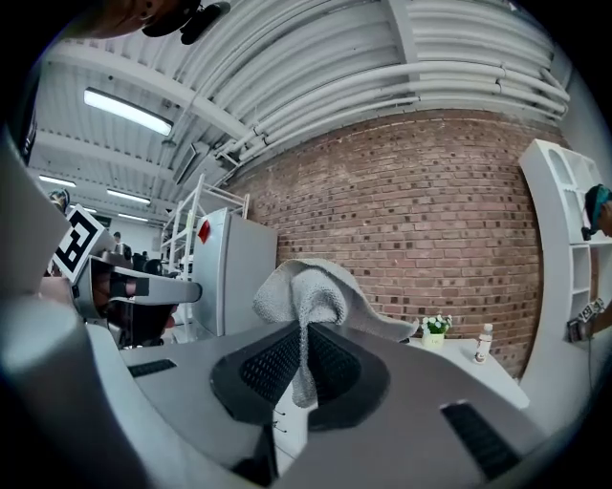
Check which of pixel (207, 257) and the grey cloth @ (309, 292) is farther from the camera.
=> It's pixel (207, 257).
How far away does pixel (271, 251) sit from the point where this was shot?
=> Somewhere near 121.6 centimetres.
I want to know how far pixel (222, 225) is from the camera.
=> It's about 82.5 centimetres away.
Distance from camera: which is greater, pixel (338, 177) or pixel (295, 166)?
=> Pixel (295, 166) is more distant.
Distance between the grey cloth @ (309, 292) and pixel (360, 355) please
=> ~5.7 centimetres
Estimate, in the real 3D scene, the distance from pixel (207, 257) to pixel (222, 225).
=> 25.7 centimetres or so.
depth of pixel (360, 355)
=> The camera is 5.8 centimetres from pixel (360, 355).
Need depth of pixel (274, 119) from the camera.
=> I'd say 107.9 centimetres.
